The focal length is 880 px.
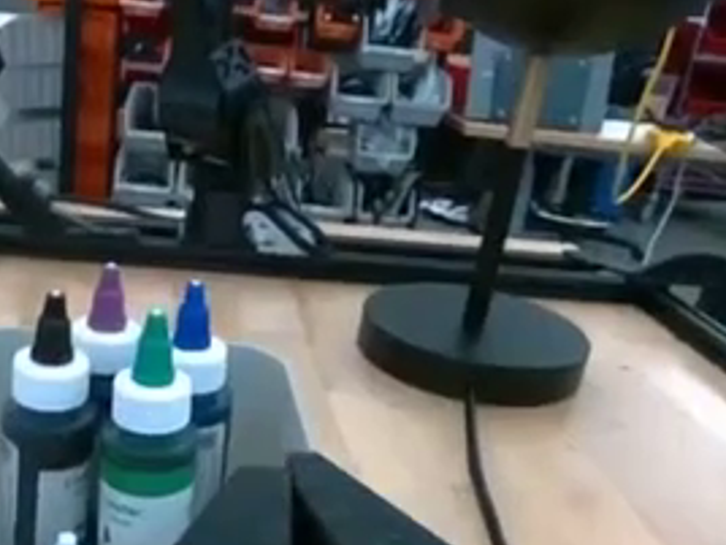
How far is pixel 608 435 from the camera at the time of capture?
0.55 meters

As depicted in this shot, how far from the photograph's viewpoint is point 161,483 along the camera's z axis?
295 mm

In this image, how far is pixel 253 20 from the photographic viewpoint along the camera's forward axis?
2.25 m

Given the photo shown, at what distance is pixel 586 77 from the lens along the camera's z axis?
2.30m

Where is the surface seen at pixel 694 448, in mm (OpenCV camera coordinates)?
(191, 105, 551)

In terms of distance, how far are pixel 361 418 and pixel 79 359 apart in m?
0.24

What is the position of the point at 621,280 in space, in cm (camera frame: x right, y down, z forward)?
(21.4, 0.9, 80.0)

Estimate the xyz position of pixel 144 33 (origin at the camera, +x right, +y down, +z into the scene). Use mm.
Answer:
(-631, -687, 2517)

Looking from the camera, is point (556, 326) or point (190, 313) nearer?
point (190, 313)

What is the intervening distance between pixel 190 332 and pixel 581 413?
0.33 m

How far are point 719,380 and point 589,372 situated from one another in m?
0.09

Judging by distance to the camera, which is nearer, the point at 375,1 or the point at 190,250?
the point at 190,250

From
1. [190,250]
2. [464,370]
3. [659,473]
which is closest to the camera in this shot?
[659,473]

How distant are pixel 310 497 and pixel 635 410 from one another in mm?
533

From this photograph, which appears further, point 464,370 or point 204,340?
point 464,370

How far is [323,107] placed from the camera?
230.4cm

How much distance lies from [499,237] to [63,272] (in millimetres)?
328

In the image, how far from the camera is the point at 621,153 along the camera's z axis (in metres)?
2.32

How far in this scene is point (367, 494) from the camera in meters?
0.09

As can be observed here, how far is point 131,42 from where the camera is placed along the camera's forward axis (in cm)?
252.5

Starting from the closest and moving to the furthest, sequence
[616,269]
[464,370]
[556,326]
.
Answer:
[464,370] < [556,326] < [616,269]

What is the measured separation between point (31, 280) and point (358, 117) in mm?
1704

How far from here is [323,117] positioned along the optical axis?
2.32m
